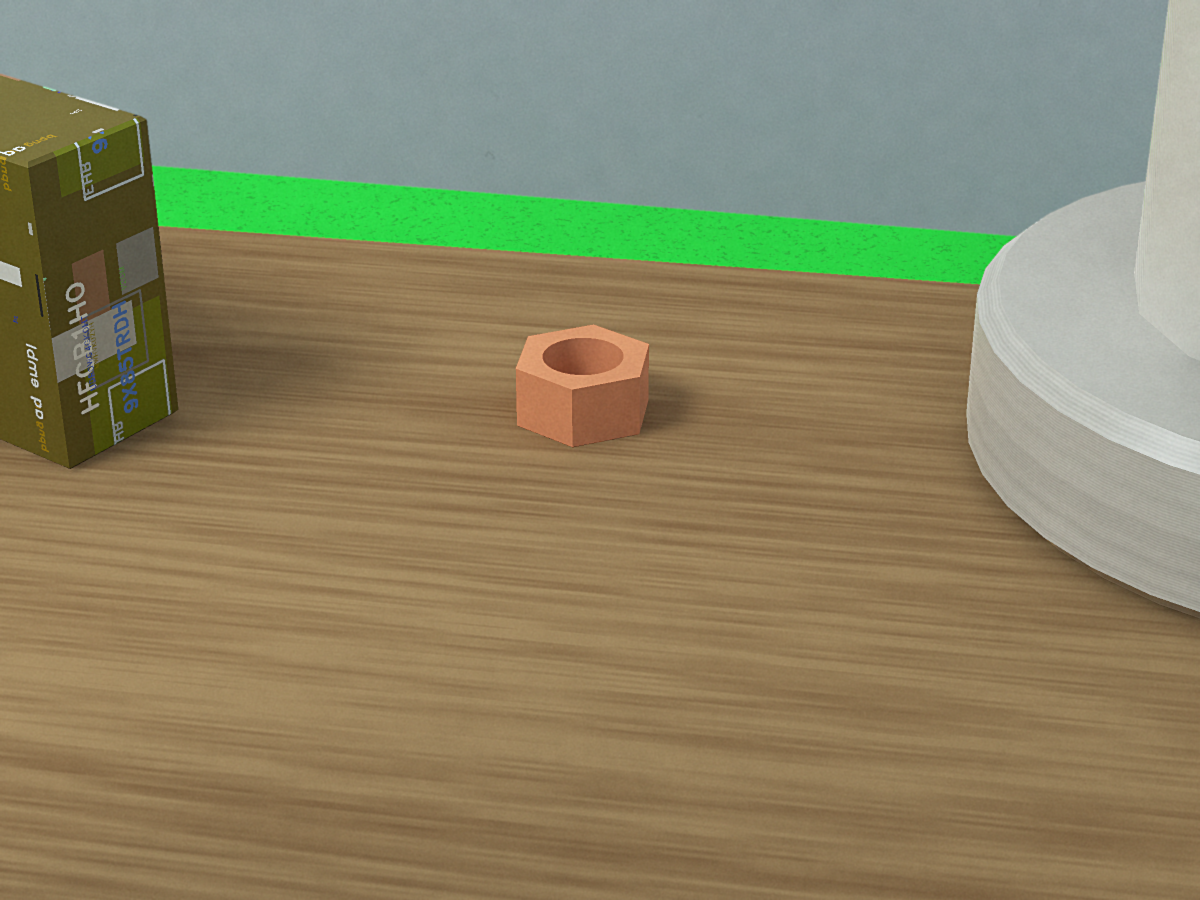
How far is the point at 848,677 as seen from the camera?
0.388 m

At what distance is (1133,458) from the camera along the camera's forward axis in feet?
1.296

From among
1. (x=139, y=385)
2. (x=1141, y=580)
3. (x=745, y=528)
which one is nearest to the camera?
(x=1141, y=580)

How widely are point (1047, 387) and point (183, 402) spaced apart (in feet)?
0.598

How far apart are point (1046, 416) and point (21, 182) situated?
0.642 ft

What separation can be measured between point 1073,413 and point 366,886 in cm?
15.5

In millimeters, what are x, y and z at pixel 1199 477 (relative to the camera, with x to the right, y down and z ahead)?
(104, 5, 387)

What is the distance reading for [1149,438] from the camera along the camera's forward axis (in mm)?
394

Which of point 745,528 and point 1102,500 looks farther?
point 745,528

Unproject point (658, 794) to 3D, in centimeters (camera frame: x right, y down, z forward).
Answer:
(0.9, 5.5, 36.0)

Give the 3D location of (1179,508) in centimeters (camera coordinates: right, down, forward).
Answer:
(10.1, 1.0, 39.2)

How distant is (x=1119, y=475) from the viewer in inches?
15.70

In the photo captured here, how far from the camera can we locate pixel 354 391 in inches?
18.89

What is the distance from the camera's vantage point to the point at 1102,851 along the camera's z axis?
1.141ft

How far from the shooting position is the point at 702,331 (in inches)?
19.85

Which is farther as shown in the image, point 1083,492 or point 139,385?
point 139,385

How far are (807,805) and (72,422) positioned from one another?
176 mm

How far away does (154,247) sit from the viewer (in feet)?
1.480

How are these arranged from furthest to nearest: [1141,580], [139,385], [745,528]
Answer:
[139,385]
[745,528]
[1141,580]

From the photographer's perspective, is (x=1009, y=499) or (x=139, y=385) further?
(x=139, y=385)

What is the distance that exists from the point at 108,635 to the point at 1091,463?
0.179 m

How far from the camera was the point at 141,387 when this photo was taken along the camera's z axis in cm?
46.0

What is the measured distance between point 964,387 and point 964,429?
0.019m
